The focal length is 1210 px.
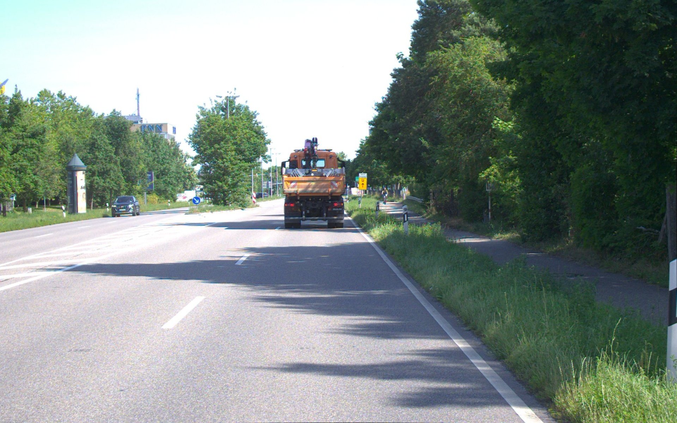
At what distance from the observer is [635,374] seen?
7.65 metres

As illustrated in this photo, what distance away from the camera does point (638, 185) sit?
855 inches

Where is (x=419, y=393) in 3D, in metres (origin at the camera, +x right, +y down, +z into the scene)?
(0.61, 1.37, 8.94)

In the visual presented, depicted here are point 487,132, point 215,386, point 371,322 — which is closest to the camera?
point 215,386

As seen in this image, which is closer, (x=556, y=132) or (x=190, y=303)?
(x=190, y=303)

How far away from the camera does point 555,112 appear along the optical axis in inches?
1169

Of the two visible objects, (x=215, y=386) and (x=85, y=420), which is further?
(x=215, y=386)

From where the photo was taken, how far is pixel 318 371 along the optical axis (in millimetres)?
10090

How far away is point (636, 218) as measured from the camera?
22759mm

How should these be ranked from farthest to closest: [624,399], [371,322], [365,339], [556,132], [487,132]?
[487,132]
[556,132]
[371,322]
[365,339]
[624,399]

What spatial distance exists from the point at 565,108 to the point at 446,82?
59.4ft

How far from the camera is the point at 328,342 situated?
39.3 ft

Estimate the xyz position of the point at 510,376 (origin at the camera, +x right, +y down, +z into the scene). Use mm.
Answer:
(1410, 1367, 9796)

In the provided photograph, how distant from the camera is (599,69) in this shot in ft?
65.7

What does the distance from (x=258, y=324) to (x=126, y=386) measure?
14.4ft

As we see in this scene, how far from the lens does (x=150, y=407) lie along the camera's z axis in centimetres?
846

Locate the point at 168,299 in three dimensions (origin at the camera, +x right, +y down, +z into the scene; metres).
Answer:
(-2.31, 1.26, 16.61)

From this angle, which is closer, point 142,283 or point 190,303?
point 190,303

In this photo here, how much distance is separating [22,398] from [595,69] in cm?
1349

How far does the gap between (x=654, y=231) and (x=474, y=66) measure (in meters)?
23.7

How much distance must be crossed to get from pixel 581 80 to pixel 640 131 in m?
1.80

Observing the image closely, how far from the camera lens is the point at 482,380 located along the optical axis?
9.45 metres

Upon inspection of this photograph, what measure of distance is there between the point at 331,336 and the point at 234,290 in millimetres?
5619
